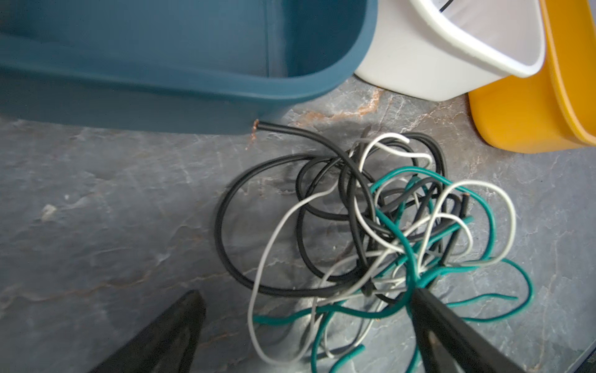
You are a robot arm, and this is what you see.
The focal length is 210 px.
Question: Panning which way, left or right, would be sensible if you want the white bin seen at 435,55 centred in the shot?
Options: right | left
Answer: right

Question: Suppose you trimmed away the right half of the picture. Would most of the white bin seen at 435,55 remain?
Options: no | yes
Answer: no

